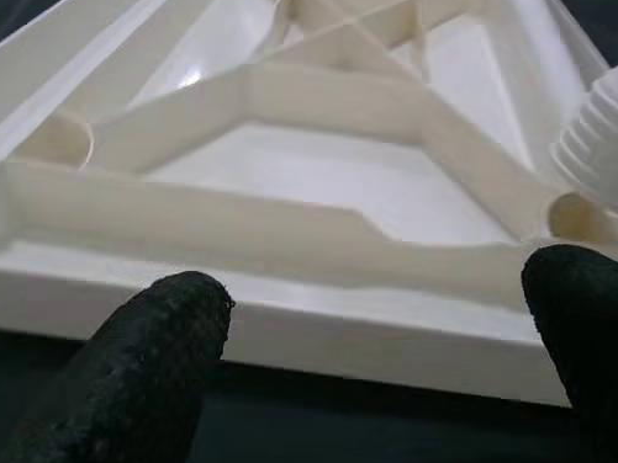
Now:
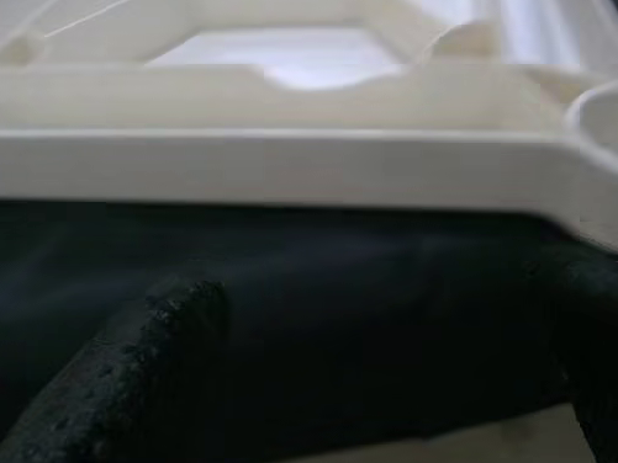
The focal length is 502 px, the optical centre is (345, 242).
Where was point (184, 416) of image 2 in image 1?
on the gripper
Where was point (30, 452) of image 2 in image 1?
on the gripper
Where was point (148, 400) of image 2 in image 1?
on the gripper
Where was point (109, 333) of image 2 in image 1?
on the gripper
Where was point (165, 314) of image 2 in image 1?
on the gripper
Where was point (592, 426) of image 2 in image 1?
on the gripper
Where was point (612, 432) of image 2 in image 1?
on the gripper
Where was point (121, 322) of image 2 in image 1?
on the gripper
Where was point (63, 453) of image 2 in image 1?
on the gripper
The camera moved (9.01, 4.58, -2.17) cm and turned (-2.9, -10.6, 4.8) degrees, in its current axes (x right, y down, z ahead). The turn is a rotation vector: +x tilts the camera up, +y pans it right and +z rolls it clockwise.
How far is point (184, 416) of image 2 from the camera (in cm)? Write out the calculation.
In image 1: it moves with the camera, so can't triangulate
Estimated depth ≈ 7.6 cm
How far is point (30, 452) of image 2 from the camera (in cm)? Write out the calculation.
In image 1: it moves with the camera, so can't triangulate
Estimated depth ≈ 5.4 cm
